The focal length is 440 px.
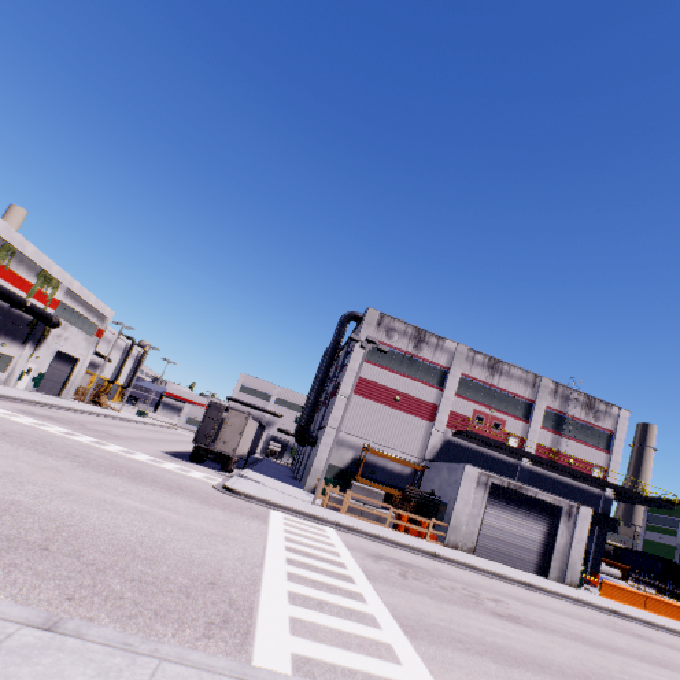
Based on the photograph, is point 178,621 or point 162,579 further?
point 162,579

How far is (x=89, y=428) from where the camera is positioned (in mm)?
28773

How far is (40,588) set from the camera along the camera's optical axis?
18.7 feet

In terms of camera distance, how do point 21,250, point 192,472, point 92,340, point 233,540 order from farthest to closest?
1. point 92,340
2. point 21,250
3. point 192,472
4. point 233,540

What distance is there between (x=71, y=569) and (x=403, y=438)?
28697mm

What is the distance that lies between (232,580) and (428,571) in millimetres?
10389

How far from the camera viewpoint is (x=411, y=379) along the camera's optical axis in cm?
3466

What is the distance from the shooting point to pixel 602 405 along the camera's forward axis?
36.3 metres

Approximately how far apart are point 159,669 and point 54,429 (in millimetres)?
21737

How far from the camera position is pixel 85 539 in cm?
803

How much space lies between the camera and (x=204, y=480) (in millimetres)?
21431

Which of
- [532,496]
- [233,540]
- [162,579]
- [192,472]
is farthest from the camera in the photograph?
[532,496]

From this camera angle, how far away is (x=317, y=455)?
32102 mm

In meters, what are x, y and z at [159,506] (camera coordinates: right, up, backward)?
(-5.00, -4.79, -12.57)

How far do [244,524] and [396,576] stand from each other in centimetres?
506

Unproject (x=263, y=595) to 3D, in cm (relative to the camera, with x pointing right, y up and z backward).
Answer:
(-135, -471, -784)

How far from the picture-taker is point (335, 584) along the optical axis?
32.9 ft

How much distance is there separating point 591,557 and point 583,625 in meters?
22.7

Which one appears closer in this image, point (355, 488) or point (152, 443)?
point (355, 488)

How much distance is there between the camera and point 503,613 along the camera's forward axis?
12.6 meters

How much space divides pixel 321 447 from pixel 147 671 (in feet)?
94.1

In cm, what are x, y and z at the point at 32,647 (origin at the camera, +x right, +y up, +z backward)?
(-269, -275, -397)

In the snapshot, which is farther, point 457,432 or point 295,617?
point 457,432
